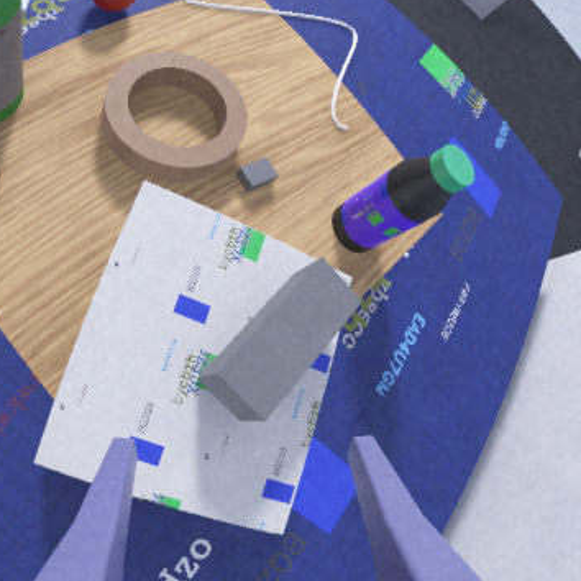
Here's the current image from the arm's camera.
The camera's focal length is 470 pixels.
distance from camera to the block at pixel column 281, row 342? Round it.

Roughly 20cm

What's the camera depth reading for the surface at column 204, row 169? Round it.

Roughly 33cm

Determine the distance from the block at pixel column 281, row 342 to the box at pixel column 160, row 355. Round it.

Roughly 6cm

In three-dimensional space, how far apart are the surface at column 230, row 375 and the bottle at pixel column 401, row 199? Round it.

Roughly 19cm

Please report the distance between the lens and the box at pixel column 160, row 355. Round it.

Roughly 21cm

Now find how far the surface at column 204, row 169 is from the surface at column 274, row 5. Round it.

Roughly 25cm

